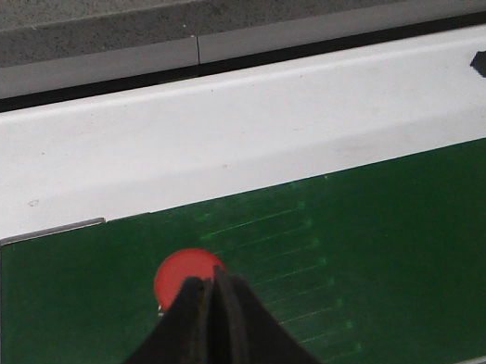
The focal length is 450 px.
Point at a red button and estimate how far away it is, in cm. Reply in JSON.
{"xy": [185, 263], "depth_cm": 29.3}
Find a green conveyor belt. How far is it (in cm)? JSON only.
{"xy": [375, 259], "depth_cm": 30.9}
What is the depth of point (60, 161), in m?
0.438
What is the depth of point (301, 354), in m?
0.079
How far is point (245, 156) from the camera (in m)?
0.432
